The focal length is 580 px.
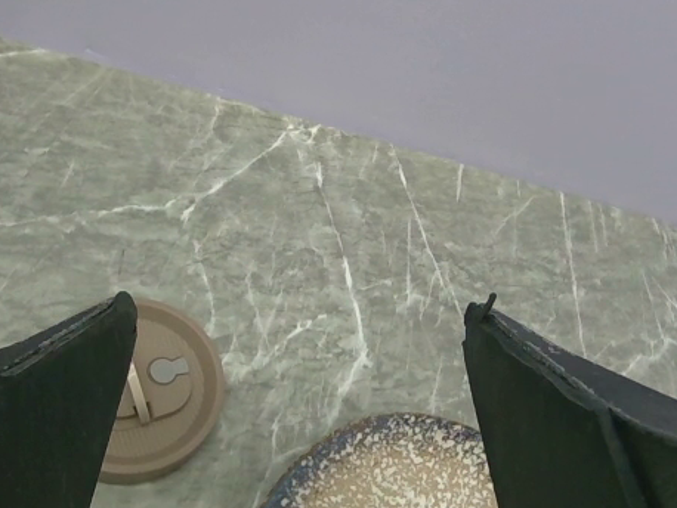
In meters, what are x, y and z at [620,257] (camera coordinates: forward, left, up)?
(0.696, -0.335, -0.004)

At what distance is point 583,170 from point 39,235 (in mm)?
601

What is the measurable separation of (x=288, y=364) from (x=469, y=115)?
35.0 cm

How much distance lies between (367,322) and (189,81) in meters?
0.288

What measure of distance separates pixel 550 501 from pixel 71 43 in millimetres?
548

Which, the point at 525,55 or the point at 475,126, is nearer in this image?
the point at 525,55

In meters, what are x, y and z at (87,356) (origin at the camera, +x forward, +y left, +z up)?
(0.120, 0.053, -0.022)

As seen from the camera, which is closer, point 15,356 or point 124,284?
point 15,356

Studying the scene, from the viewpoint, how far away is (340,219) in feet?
1.755

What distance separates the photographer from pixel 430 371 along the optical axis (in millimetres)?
480

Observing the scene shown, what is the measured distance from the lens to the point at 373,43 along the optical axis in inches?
21.44

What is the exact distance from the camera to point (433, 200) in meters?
0.609

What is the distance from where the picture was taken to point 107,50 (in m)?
0.520

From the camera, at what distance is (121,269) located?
0.414 meters

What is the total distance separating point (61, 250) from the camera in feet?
1.317

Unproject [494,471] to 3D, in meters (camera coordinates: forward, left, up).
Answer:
(0.124, -0.033, -0.046)

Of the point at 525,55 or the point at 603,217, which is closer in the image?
the point at 525,55

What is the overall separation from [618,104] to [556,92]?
7.8 cm

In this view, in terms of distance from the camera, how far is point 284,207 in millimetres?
514

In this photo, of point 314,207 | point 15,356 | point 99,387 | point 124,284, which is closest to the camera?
point 15,356

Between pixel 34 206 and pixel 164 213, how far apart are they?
0.309 ft

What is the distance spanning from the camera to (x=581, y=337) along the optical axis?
584 millimetres

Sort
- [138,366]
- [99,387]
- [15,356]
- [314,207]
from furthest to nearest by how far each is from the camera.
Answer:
[314,207], [138,366], [99,387], [15,356]
